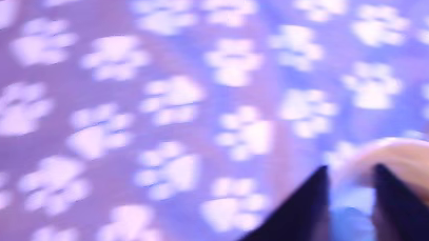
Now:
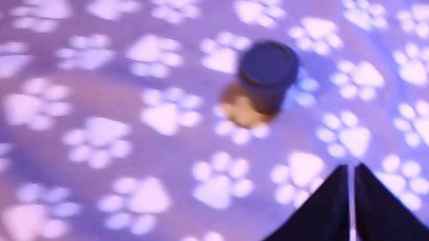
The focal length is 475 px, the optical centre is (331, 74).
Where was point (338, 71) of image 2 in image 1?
[148, 95]
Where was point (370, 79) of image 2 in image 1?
[185, 96]
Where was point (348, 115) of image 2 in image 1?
[167, 146]
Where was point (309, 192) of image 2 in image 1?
out of view
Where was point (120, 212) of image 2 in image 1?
out of view
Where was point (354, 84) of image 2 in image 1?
[169, 107]
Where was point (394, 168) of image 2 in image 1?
[225, 192]
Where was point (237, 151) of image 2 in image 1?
[55, 226]
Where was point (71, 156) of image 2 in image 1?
out of view
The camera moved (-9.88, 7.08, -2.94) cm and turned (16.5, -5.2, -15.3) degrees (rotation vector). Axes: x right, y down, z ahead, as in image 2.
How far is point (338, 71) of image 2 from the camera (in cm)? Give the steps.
Same point in image 1: (148, 95)
Lens distortion: small
Corrected for the turn = (148, 95) rotated by (-16.5, 5.2, 15.3) degrees = (172, 188)
Parallax in x = 172 - 338 = -166 px
Pixels from centre = 172 - 331 = -159 px
Depth = (focal length * move right - pixels from centre * move ahead) / parallax = (475 * (-9.88) - (-159) * (-2.94)) / (-166) = (-4693 - 467.46) / (-166) = -5160.46 / (-166) = 31.1 cm
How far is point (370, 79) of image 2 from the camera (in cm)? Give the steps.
Same point in image 1: (185, 96)
Lens distortion: small
Corrected for the turn = (185, 96) rotated by (-16.5, 5.2, 15.3) degrees = (206, 199)
Parallax in x = 206 - 370 = -164 px
Pixels from centre = 206 - 331 = -125 px
Depth = (focal length * move right - pixels from centre * move ahead) / parallax = (475 * (-9.88) - (-125) * (-2.94)) / (-164) = (-4693 - 367.5) / (-164) = -5060.5 / (-164) = 30.9 cm
